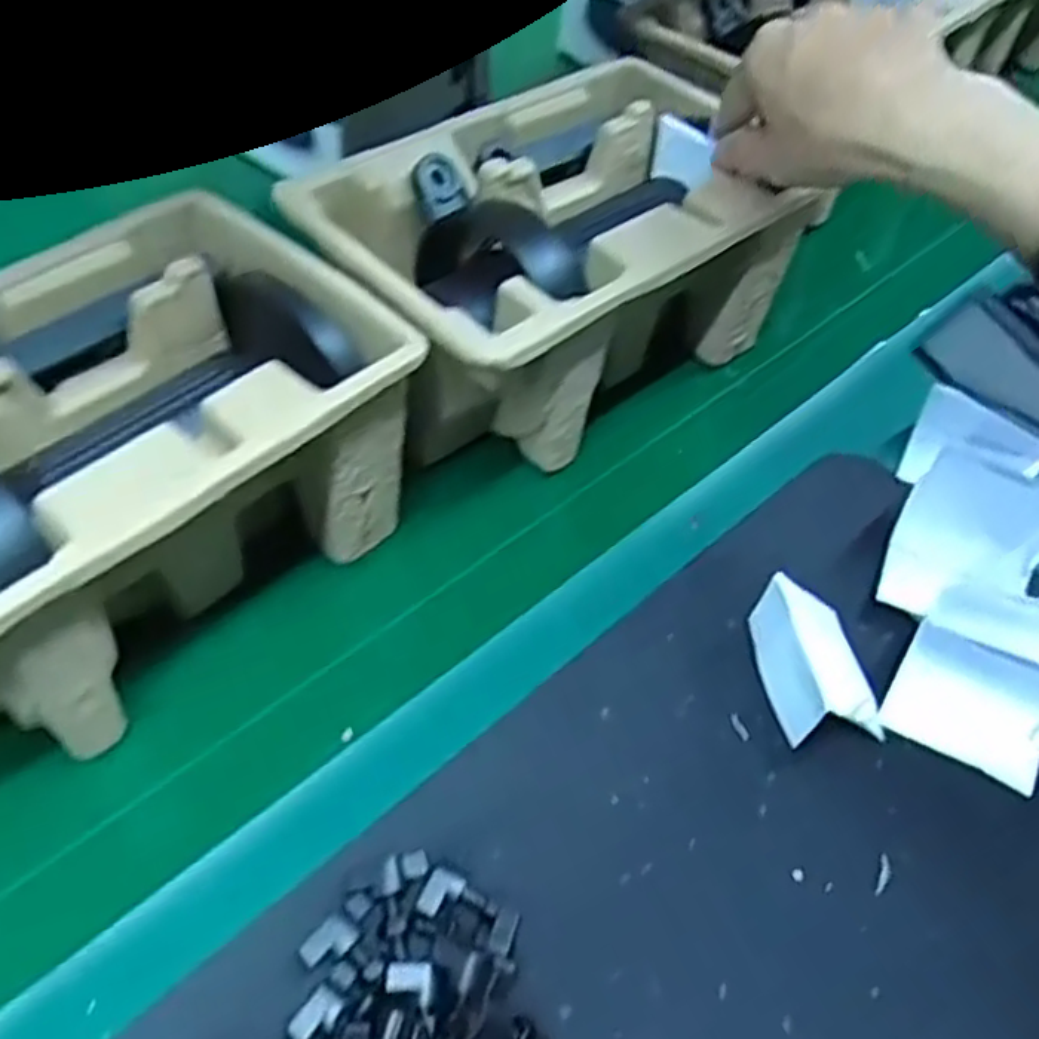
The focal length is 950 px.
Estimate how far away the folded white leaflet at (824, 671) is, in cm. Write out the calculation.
Edges: (775, 573), (881, 741)
True size ≈ 7.7 cm
Size in pixels = √((881 − 775)² + (741 − 573)²) = 199 px
Depth = focal length × true size / size in pixels = 950 × 7.7 / 199 = 36.8 cm
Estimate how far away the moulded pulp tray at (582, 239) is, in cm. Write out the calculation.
Edges: (408, 419), (822, 197)
True size ≈ 22.6 cm
Size in pixels = √((822 − 408)² + (419 − 197)²) = 470 px
Depth = focal length × true size / size in pixels = 950 × 22.6 / 470 = 45.7 cm
